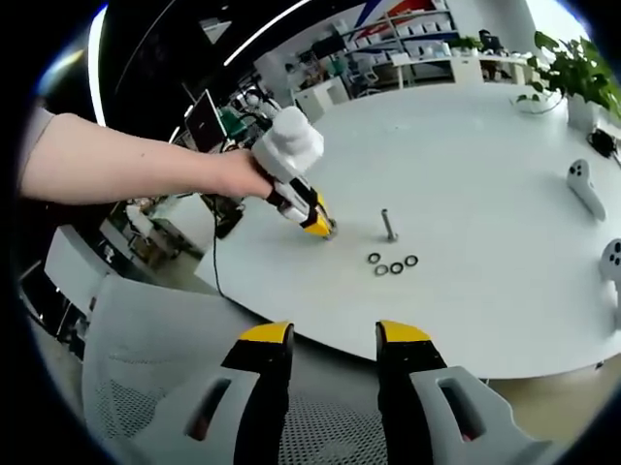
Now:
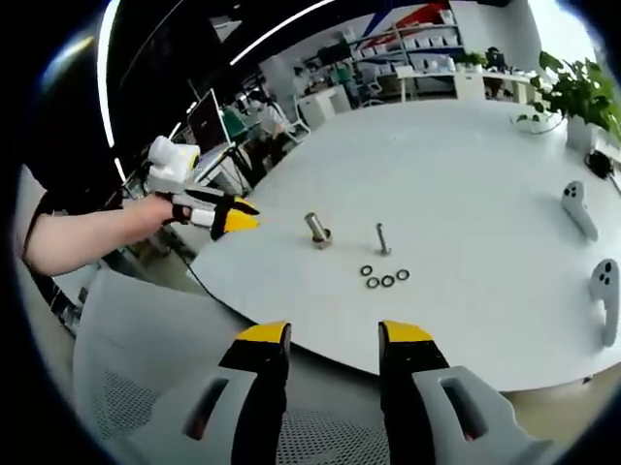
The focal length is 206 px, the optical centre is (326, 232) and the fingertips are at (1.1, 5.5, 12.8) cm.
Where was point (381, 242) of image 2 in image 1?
[388, 228]
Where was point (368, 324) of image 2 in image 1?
[375, 313]
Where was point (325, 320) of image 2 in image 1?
[332, 311]
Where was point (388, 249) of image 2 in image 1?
[395, 235]
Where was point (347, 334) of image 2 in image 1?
[353, 325]
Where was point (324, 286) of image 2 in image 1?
[331, 276]
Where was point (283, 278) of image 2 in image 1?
[290, 271]
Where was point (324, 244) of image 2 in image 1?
[330, 234]
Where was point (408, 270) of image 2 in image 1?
[416, 255]
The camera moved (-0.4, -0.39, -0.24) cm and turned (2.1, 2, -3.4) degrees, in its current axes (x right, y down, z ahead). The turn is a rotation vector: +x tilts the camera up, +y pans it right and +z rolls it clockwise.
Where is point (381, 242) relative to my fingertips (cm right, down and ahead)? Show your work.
Same point in image 1: (388, 228)
Lens distortion: small
With the camera's turn undone = (388, 228) rotated by (-2.1, -2, 3.4) degrees = (380, 239)
Disparity in y = 239 - 242 = -3 px, too small to triangulate
Depth by eye ≈ 28.8 cm
Right of the camera ≈ 7.9 cm
Down from the camera ≈ 1.4 cm
Offset = (right, down, depth) - fingertips = (7.9, 1.4, 28.8) - (1.1, 5.5, 12.8) = (6.8, -4.1, 16.0) cm
Between the fingers? no
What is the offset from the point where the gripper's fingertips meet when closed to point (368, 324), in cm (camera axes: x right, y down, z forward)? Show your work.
Same point in image 1: (375, 313)
Lens distortion: small
With the camera's turn undone = (375, 313) rotated by (-2.1, -2, 3.4) degrees = (363, 324)
Disparity in x = 363 - 368 = -5 px, too small to triangulate
Depth by eye ≈ 23.8 cm
Right of the camera ≈ 5.2 cm
Down from the camera ≈ 11.5 cm
Offset = (right, down, depth) - fingertips = (5.2, 11.5, 23.8) - (1.1, 5.5, 12.8) = (4.1, 6.0, 11.0) cm
Between the fingers? no
